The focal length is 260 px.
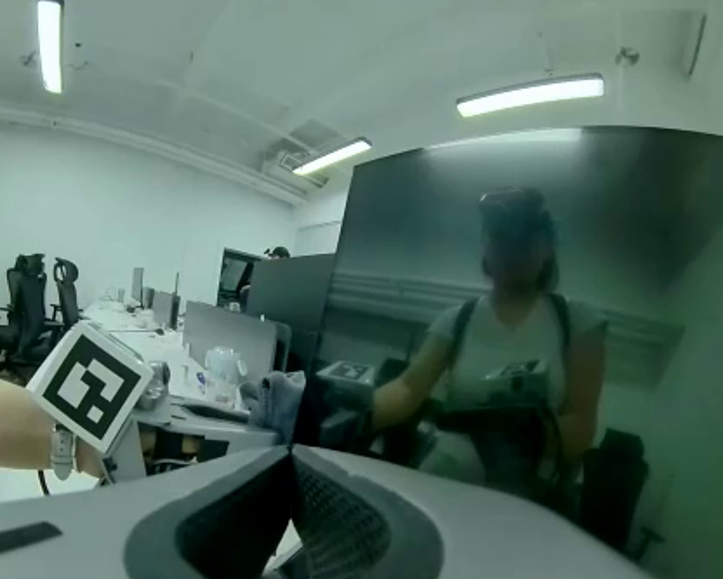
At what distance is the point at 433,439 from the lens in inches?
6.56

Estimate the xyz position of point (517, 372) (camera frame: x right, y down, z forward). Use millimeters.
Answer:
(98, 48, 154)

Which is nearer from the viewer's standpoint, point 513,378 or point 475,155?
point 513,378

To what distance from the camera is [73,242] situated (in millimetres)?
1864

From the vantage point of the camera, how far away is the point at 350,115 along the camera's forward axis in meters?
3.132

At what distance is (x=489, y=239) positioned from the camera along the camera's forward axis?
0.610ft

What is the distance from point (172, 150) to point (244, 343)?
130.29 inches

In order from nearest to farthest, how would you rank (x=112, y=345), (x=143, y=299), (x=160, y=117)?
(x=112, y=345) < (x=143, y=299) < (x=160, y=117)

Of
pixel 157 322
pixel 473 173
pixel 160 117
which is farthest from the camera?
pixel 160 117

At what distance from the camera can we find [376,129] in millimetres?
3427

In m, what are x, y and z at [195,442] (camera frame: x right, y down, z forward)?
(-0.118, 0.113, 0.147)

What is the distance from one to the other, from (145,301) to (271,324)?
2.299m

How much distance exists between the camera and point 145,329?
1165 millimetres

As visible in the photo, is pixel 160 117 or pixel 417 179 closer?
pixel 417 179

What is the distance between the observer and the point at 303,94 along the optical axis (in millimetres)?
2705

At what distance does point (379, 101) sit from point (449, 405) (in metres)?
3.545

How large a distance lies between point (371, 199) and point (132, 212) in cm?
356.8

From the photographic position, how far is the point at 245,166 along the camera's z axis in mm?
3489

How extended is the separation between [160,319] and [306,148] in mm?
2753

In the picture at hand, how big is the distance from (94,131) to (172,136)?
101.8cm

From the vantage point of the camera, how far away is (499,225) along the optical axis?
0.185 metres

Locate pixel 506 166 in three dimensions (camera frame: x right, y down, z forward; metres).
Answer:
(0.113, -0.094, 0.192)

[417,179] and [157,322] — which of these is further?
[157,322]
